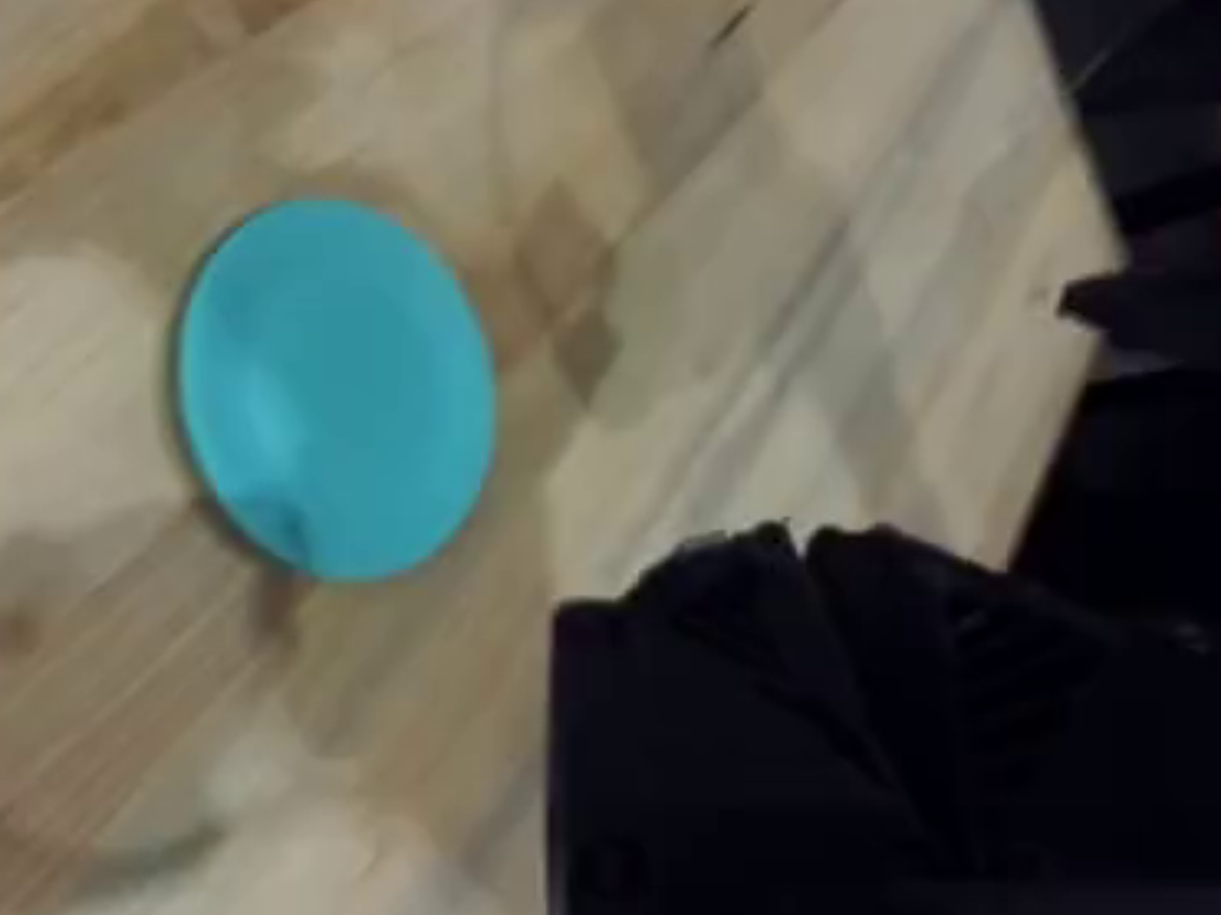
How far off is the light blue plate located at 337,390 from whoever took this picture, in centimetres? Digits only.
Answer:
36.2
